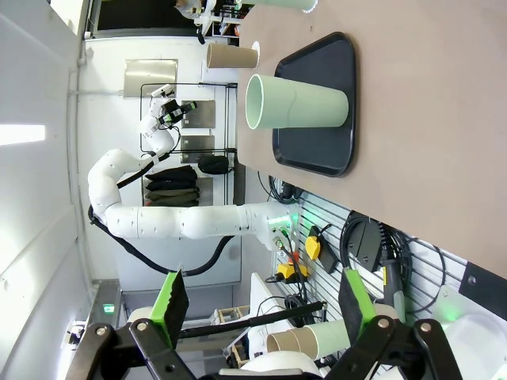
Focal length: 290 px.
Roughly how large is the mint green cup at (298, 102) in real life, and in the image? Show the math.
Physical span ≈ 17.4 cm
Opposite edges: (245, 102), (348, 102)
Span in pixels = 348 - 245 = 103 px
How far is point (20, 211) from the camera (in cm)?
209.2
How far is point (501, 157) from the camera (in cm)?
21.1
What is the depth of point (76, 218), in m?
3.749
